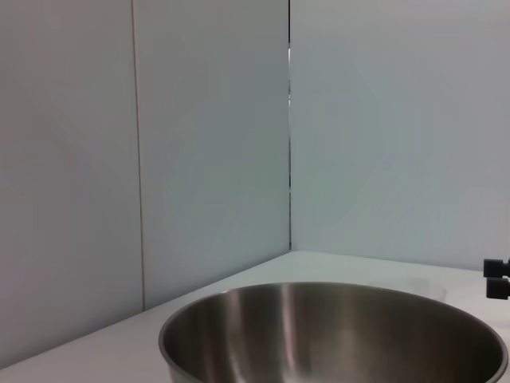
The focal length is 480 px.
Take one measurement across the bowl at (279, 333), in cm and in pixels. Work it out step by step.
Real size ≈ 20.7 cm
Edges: (160, 332), (495, 332)
Apparent size = 495 - 160 = 335 px
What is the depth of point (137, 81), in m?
0.62
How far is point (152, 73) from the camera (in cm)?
63.8
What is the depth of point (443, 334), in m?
0.34
